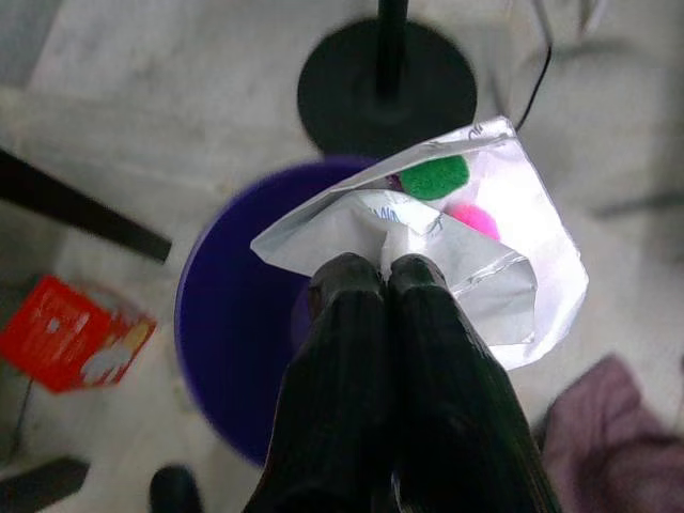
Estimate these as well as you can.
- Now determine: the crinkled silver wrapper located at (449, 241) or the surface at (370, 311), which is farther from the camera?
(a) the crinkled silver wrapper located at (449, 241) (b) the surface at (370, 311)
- (a) the crinkled silver wrapper located at (449, 241)
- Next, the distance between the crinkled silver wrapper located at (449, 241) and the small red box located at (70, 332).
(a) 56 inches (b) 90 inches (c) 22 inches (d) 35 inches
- (c) 22 inches
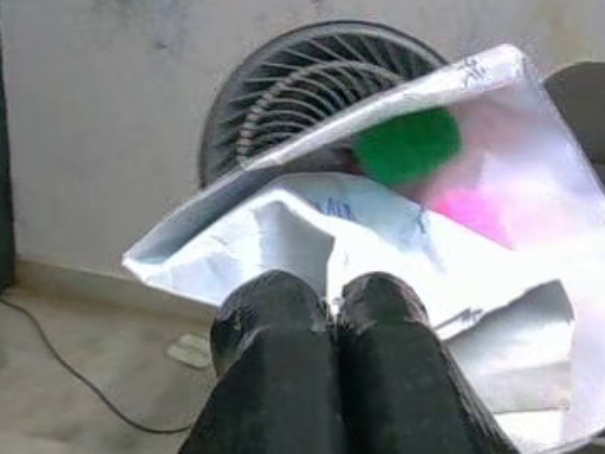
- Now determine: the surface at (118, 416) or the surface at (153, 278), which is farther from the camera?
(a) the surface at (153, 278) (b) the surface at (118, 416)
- (b) the surface at (118, 416)
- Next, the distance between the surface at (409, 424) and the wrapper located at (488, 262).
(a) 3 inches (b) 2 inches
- (a) 3 inches
